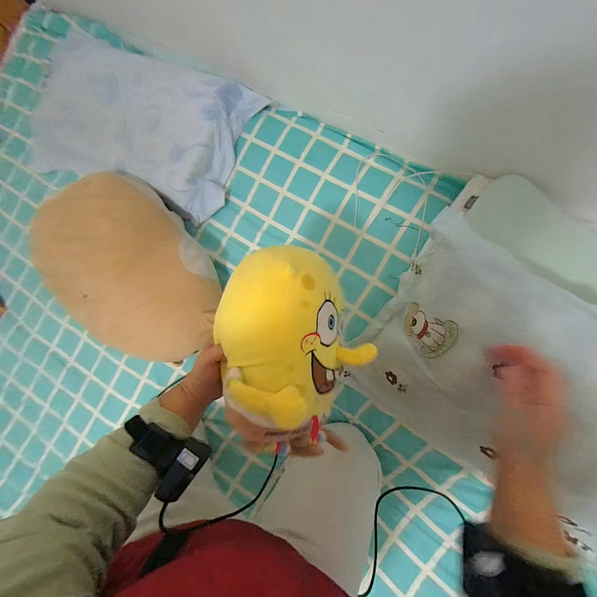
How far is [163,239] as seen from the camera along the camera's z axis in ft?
1.892

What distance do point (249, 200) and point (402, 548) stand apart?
2.872ft

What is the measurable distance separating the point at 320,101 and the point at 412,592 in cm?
110.8

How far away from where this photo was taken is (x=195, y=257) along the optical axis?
591mm

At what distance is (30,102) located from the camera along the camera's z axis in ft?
2.541

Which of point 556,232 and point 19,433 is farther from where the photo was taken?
point 19,433

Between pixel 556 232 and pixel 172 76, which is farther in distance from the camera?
pixel 172 76

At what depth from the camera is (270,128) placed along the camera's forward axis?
65.0 centimetres

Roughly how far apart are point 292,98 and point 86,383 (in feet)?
3.113

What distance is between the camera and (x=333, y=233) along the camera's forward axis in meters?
0.624

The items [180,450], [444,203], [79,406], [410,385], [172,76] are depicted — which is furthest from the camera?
[79,406]

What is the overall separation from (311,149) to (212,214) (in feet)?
0.985

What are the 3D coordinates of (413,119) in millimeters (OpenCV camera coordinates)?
(257, -398, 569)

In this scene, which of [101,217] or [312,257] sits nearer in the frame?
[312,257]

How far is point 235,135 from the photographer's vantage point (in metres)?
0.655

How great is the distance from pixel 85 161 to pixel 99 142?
0.104m

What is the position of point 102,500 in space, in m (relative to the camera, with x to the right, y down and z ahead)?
(-0.200, 0.206, 0.260)

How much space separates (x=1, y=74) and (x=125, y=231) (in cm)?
75.5

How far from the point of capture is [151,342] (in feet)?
1.985

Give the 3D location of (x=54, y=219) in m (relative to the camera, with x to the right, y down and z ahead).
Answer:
(-0.564, -0.183, 0.591)

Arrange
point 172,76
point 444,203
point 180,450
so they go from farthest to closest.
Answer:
point 172,76 → point 444,203 → point 180,450

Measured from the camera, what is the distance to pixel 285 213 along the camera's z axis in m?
0.648

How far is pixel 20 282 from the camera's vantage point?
773 mm
